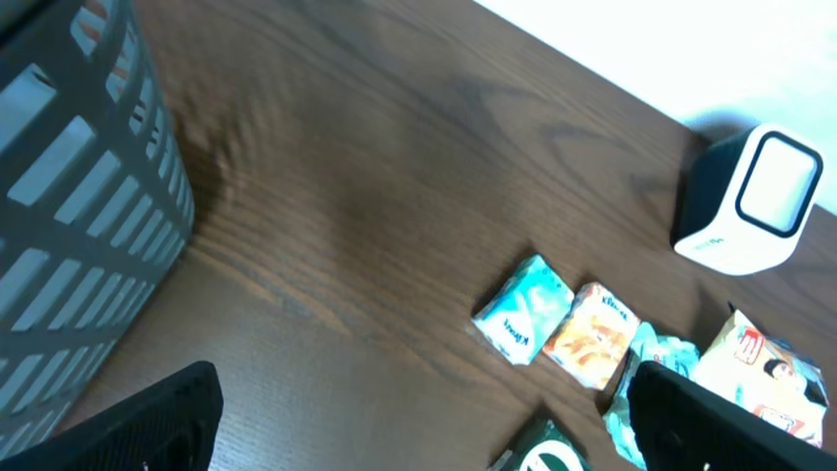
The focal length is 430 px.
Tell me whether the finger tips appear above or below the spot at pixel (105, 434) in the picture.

In the picture, the finger tips are above the spot at pixel (105, 434).

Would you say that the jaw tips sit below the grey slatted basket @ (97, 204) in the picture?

Yes.

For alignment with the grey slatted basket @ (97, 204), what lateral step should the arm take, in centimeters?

Approximately 12.4 cm left.

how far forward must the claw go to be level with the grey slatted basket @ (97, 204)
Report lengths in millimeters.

Looks like 80 mm.

